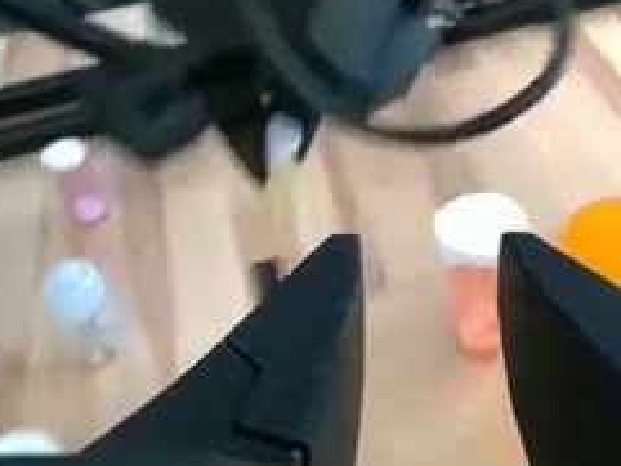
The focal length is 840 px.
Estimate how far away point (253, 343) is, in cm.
7.3
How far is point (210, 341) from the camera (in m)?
0.500
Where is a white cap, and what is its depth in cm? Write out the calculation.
Position in the image: (480, 217)
Opposite edges: (434, 229), (524, 229)
Apparent span = 524 - 434 = 90 px
Actual span ~ 2.8 cm
Distance from the camera = focal length * actual span / apparent span = 840 * 2.8 / 90 = 26.1 cm
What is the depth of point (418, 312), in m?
0.318
